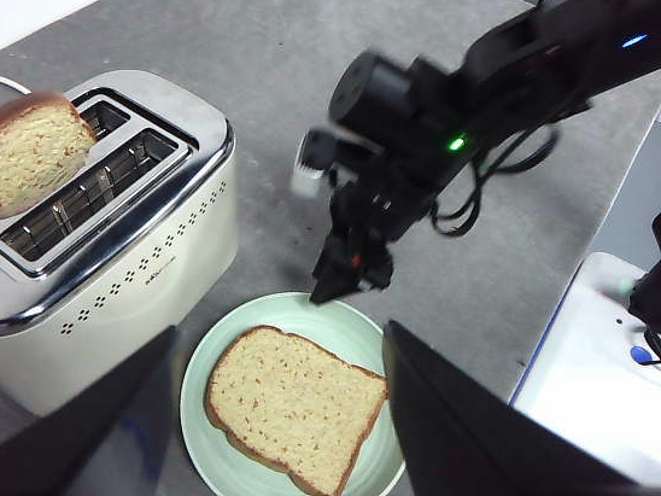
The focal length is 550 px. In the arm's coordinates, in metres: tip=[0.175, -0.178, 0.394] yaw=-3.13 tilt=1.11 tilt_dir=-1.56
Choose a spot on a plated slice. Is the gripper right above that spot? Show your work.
Plated slice: pixel (293, 401)
Spot straight below the gripper: below the image
Error right in the image ≈ 0.005 m
Error up in the image ≈ 0.143 m
Image right, in the arm's axes = (cos(yaw), sin(yaw)) = (cos(-3.13), sin(-3.13)) = (-1.000, -0.012)
Image up, in the arm's axes = (-sin(yaw), cos(yaw)) = (0.012, -1.000)
Move = error right · image right + error up · image up = 0.005 · (-1.000, -0.012) + 0.143 · (0.012, -1.000) = (-0.003, -0.143) m
New position = tip + move = (0.175, -0.178) + (-0.003, -0.143) = (0.172, -0.321) m
Length of the move = √((-0.003)² + (-0.143)²) = 0.143 m
Lined up (within 0.02 m)? 0.143 ≥ 0.02, so no
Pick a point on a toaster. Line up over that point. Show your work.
Toaster: pixel (132, 266)
Spot straight below the gripper: below the image
Error right in the image ≈ -0.112 m
Error up in the image ≈ 0.177 m
Image right, in the arm's axes = (cos(yaw), sin(yaw)) = (cos(-3.13), sin(-3.13)) = (-1.000, -0.012)
Image up, in the arm's axes = (-sin(yaw), cos(yaw)) = (0.012, -1.000)
Move = error right · image right + error up · image up = -0.112 · (-1.000, -0.012) + 0.177 · (0.012, -1.000) = (0.114, -0.176) m
New position = tip + move = (0.175, -0.178) + (0.114, -0.176) = (0.289, -0.354) m
Length of the move = √(0.114² + (-0.176)²) = 0.210 m
Lined up before the move (within 0.02 m)? 0.210 ≥ 0.02, so no
